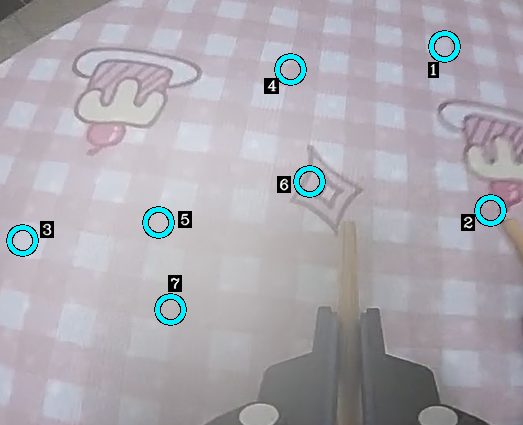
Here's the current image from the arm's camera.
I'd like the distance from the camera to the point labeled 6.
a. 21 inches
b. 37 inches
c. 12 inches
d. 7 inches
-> d
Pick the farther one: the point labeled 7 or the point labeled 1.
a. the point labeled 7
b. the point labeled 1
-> b
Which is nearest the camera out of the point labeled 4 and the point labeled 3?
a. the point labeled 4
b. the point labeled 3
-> b
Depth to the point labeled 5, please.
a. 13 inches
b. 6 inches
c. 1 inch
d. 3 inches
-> b
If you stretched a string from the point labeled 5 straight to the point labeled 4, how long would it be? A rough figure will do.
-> 3 inches
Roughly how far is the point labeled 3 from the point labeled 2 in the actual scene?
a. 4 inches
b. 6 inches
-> b
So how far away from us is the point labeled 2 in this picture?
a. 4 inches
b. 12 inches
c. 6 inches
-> c
